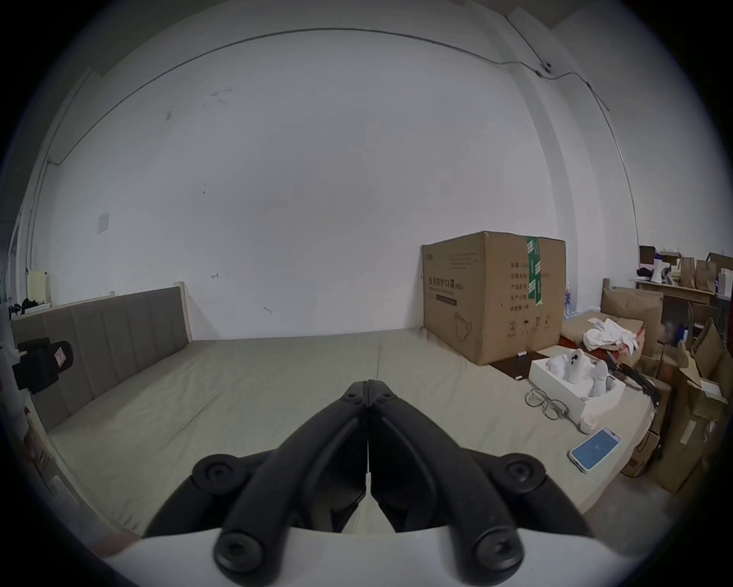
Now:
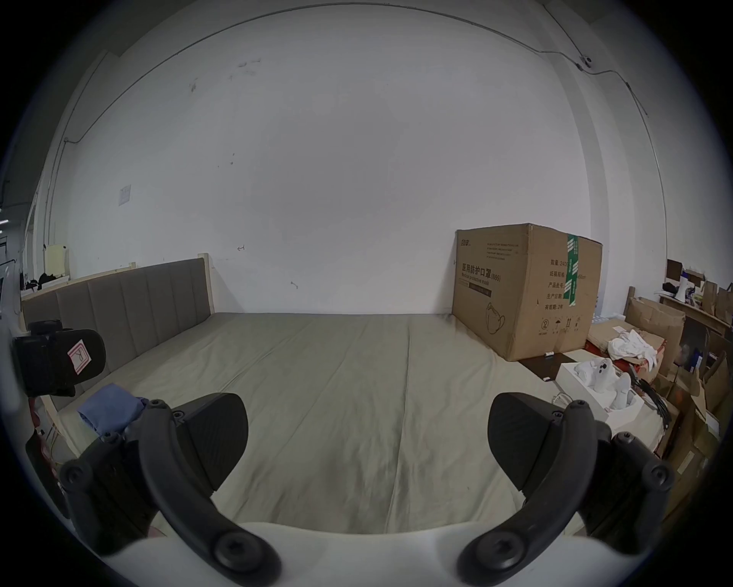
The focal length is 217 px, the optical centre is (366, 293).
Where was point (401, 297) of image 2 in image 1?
[372, 315]
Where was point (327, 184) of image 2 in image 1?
[294, 210]
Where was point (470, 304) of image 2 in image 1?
[439, 315]
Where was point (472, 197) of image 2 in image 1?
[434, 213]
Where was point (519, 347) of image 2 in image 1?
[488, 350]
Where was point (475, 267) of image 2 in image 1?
[440, 279]
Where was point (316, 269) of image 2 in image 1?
[287, 293]
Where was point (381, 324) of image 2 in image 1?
[354, 342]
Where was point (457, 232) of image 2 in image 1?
[422, 247]
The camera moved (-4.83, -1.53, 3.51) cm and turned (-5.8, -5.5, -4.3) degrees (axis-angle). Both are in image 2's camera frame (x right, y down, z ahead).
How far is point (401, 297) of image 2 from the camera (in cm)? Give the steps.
Match in image 1: (372, 315)
Lens distortion: small
Corrected for the turn = (372, 315) rotated by (5.8, 5.5, 4.3) degrees = (392, 294)
Shift in x = 392 - 401 = -9 px, too small to triangulate
Depth by eye ~ 122.3 cm
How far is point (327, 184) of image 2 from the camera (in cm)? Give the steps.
Match in image 1: (294, 210)
Lens distortion: too large to triangulate
Depth by eye ~ 106.9 cm
